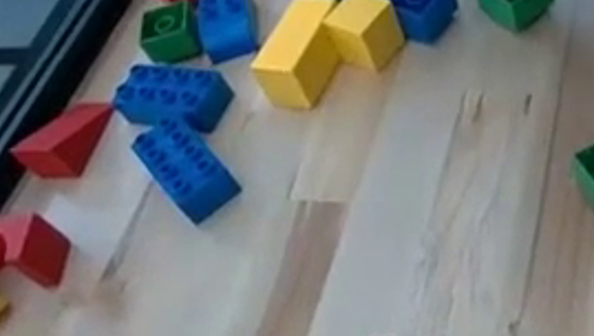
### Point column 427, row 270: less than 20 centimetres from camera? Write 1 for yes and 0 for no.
0

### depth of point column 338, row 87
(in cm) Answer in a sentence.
Point column 338, row 87 sits 43.2 centimetres from the camera.

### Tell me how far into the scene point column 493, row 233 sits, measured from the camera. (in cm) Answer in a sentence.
From where the picture was taken, point column 493, row 233 is about 32.9 centimetres away.

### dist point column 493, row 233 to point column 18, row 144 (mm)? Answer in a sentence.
The Euclidean distance from point column 493, row 233 to point column 18, row 144 measures 293 millimetres.

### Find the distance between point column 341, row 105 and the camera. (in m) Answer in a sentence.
Point column 341, row 105 has a depth from the camera of 0.423 metres.

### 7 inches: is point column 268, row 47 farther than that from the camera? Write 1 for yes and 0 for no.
1

